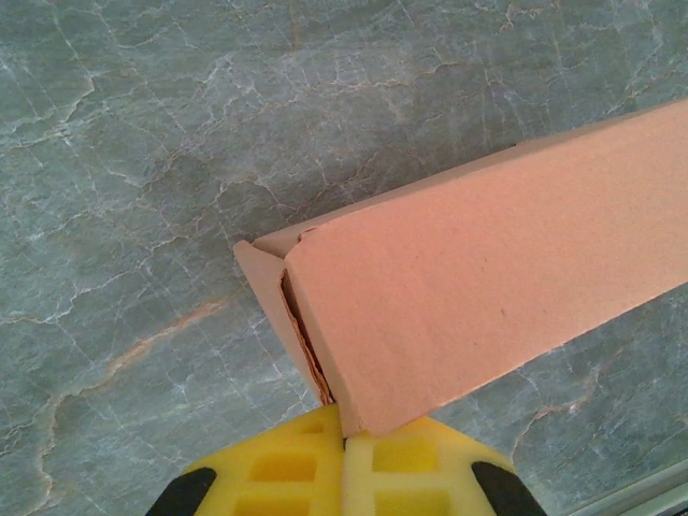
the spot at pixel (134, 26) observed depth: 15 centimetres.
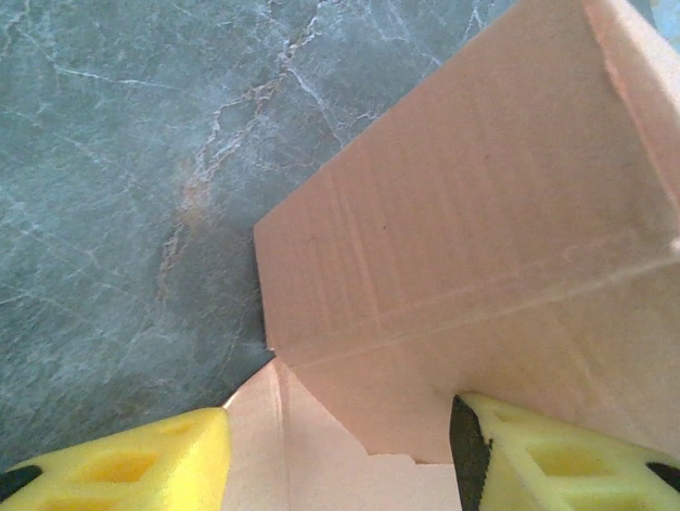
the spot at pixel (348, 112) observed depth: 17 centimetres.
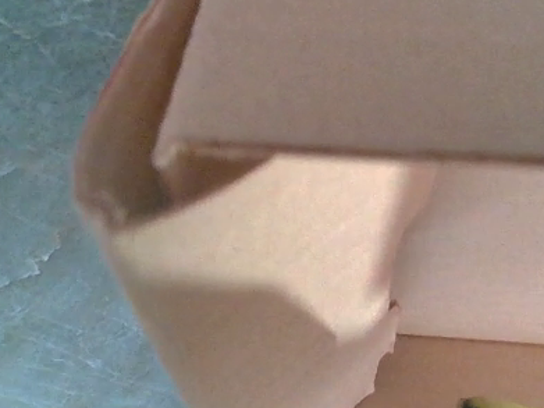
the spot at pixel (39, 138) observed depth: 10 centimetres.
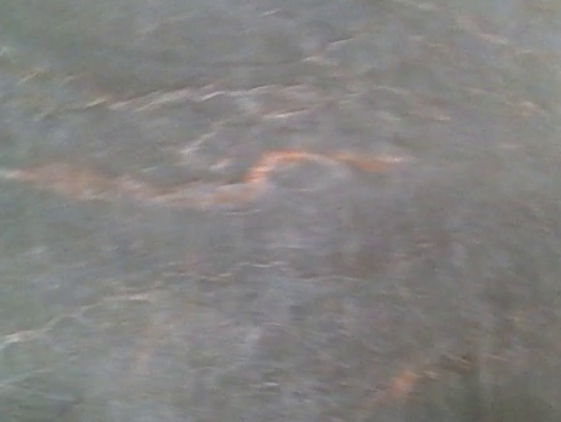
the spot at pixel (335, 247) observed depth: 24 centimetres.
